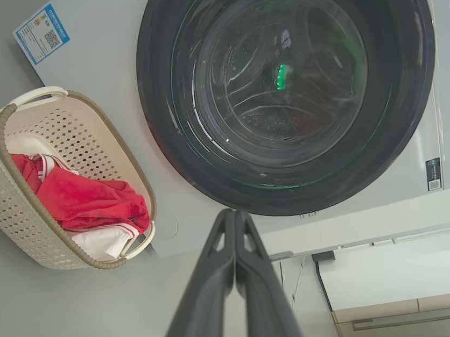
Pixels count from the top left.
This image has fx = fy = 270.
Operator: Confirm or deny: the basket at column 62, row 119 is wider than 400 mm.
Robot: no
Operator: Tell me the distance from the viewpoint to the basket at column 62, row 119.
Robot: about 47 cm
